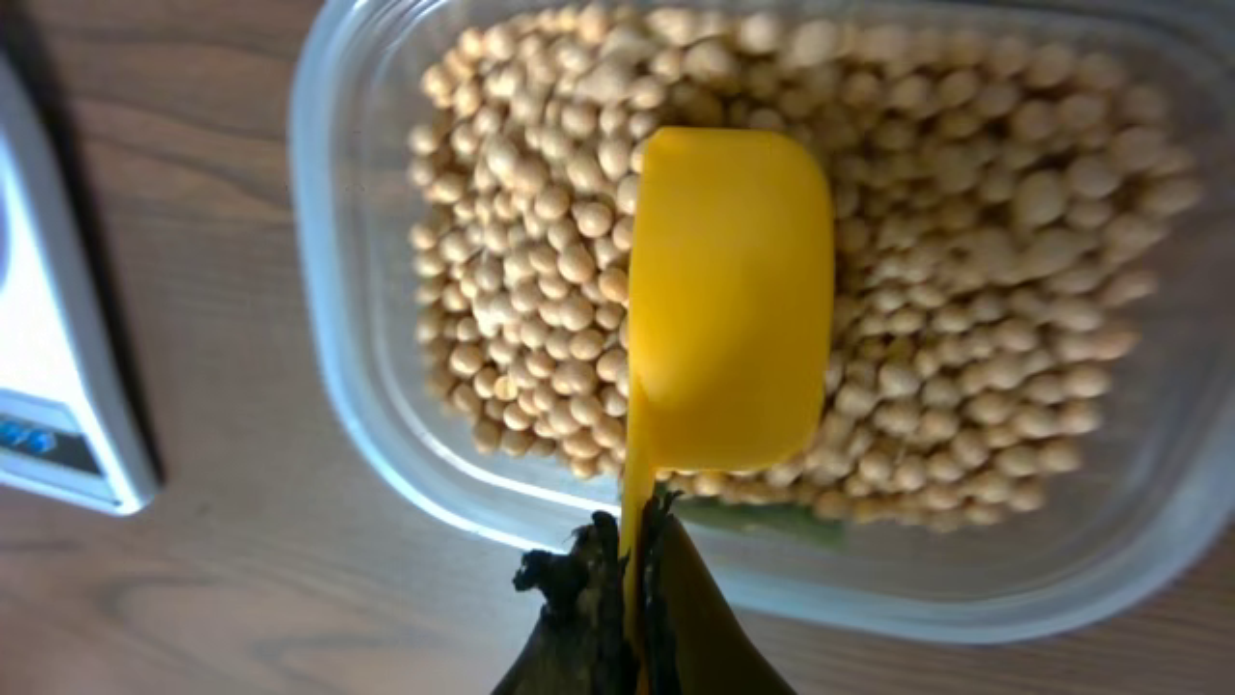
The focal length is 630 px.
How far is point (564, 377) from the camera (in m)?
0.135
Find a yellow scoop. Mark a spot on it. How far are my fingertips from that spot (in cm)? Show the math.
Where the fingertips would meet: at (610, 574), depth ≈ 9.5 cm
Yellow scoop: at (730, 261), depth ≈ 10.0 cm
Ahead = object depth - fingertip depth = 10.0 - 9.5 = 0.5 cm
Right of the fingertips ≈ 1.9 cm
Down from the fingertips ≈ -4.8 cm
Total distance = √(ahead² + right² + down²) = √(0.5² + 1.9² + (-4.8)²) = 5.2 cm
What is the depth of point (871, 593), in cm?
12.2
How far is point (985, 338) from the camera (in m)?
0.117
